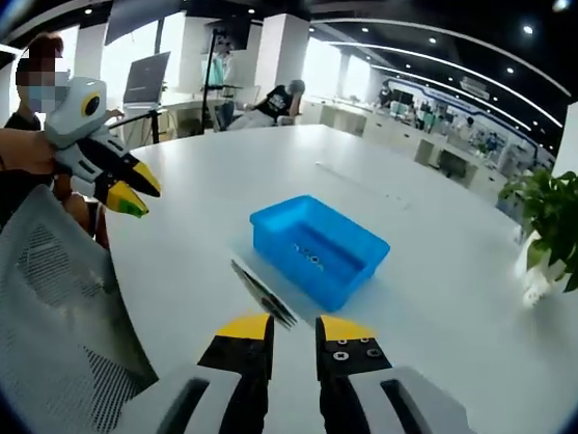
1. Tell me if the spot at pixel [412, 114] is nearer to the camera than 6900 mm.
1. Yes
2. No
1
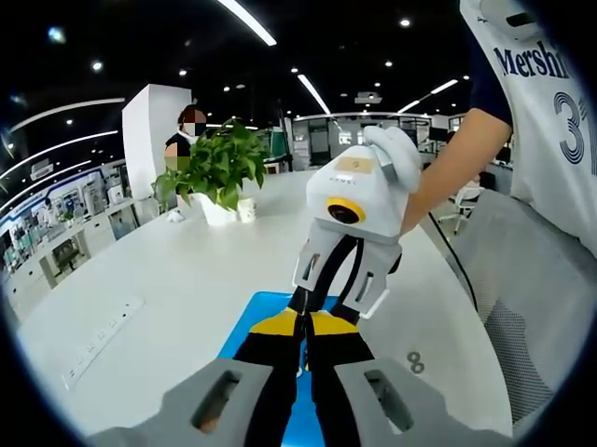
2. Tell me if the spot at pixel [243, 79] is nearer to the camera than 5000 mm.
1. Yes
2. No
1
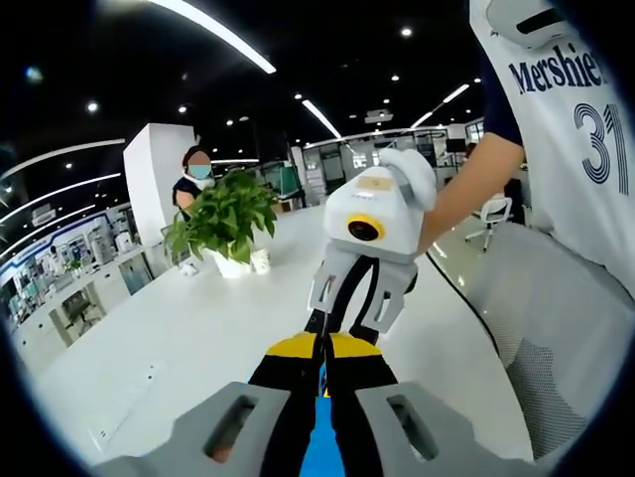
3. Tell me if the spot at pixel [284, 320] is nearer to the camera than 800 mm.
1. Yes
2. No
1
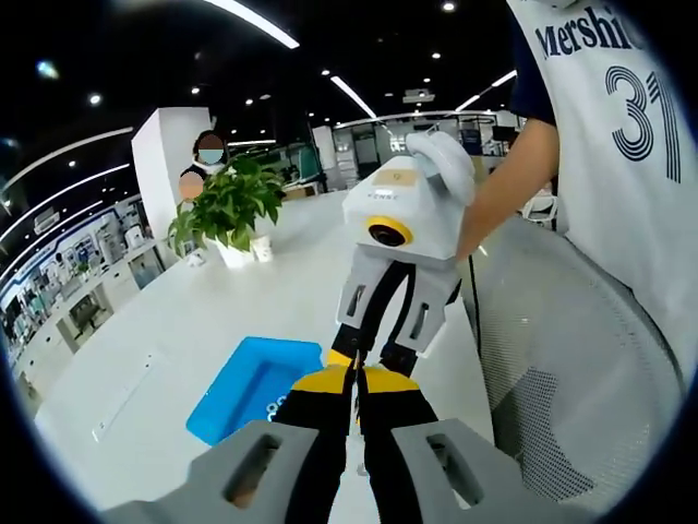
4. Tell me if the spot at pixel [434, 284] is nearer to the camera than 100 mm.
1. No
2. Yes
1
